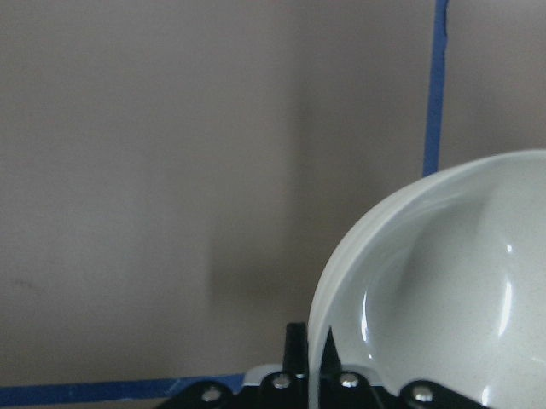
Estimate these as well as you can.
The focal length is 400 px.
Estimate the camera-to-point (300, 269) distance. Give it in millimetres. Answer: approx. 218 mm
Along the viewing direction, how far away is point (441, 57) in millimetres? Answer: approx. 234 mm
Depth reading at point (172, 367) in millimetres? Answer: approx. 205 mm
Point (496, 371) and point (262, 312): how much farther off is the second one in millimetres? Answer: approx. 34 mm
